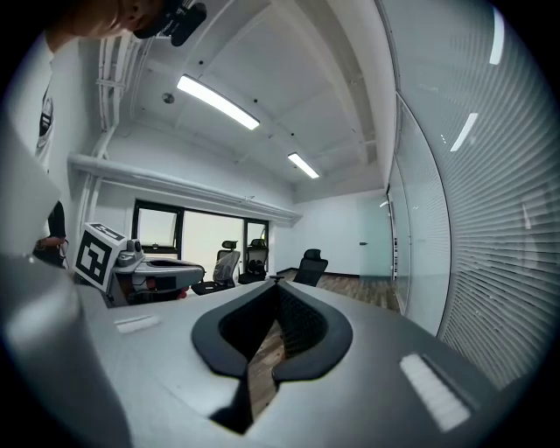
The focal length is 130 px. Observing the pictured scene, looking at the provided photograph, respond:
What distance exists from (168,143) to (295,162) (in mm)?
2561

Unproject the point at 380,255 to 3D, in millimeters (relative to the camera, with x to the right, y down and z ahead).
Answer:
(2628, 947, 2802)

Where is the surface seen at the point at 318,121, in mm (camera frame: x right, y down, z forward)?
(817, -1965, 2195)

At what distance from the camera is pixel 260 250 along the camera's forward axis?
2637 millimetres

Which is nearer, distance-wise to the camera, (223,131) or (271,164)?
(223,131)

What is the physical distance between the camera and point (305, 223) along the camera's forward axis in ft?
14.364

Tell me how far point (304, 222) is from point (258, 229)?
5.264 ft

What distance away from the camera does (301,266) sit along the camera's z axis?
6.430 feet

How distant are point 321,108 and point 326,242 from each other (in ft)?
11.181

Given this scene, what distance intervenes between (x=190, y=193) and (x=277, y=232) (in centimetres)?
277.2

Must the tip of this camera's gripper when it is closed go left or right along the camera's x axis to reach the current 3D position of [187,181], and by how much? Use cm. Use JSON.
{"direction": "left", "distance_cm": 142.4}

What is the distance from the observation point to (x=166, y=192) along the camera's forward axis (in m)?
1.675

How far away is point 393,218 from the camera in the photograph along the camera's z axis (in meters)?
2.707

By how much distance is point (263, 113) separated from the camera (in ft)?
6.483

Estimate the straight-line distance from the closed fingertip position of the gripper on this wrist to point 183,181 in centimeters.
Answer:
228.7

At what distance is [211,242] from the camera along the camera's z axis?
2.711 meters

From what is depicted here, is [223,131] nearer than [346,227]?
Yes

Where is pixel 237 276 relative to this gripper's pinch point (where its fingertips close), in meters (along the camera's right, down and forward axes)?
(-0.654, 0.873, 1.871)

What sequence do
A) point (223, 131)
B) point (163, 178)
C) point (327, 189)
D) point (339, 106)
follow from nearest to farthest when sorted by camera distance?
point (163, 178) < point (339, 106) < point (223, 131) < point (327, 189)

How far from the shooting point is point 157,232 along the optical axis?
190.2cm

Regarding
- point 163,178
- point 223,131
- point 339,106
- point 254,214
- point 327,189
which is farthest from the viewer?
point 327,189

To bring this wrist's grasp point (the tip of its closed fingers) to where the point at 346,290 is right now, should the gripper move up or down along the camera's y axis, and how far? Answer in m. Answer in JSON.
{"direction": "down", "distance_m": 1.500}

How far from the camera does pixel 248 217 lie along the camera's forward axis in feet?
11.315

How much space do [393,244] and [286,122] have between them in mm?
3772

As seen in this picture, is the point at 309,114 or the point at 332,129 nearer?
the point at 309,114

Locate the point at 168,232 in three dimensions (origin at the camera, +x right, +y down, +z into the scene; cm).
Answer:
(-210.3, 25.2, 206.9)

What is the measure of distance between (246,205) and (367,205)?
3.172m
